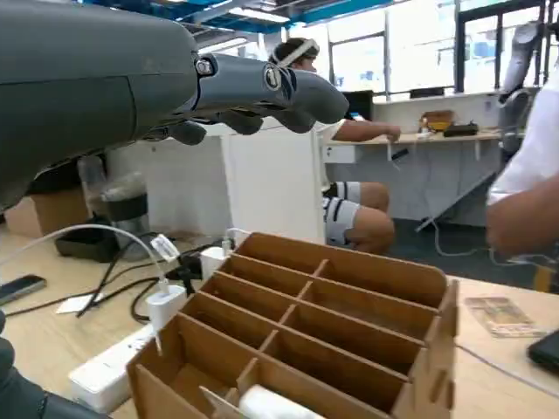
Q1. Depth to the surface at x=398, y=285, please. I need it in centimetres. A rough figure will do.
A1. Around 27 cm.

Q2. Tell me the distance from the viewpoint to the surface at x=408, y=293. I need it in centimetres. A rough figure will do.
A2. About 27 cm.

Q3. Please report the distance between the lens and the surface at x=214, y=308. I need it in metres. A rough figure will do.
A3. That's 0.31 m.

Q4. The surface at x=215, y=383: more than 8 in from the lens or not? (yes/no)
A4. yes

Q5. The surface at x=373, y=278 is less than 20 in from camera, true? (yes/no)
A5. yes

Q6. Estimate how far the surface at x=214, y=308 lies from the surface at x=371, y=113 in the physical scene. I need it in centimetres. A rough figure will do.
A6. Close to 209 cm.

